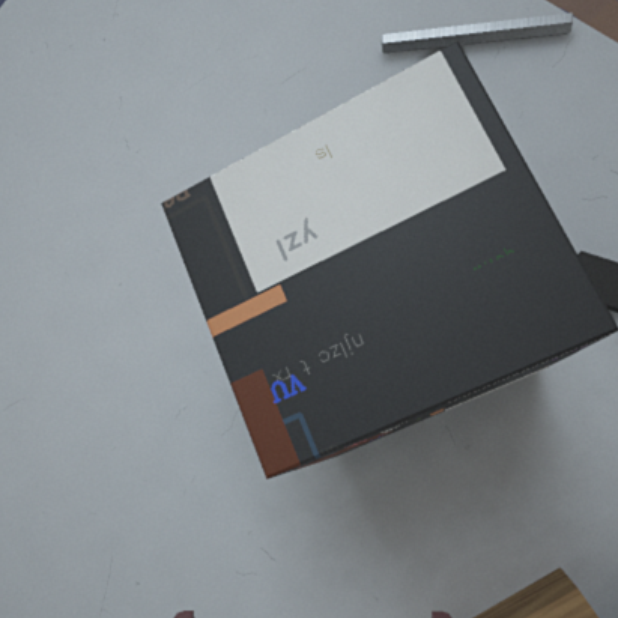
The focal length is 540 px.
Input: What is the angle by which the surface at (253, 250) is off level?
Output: approximately 0°
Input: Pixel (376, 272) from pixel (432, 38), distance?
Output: approximately 160 mm
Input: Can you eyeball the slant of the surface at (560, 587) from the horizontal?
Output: approximately 90°
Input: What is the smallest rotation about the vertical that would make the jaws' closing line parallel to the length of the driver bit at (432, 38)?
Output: approximately 4°
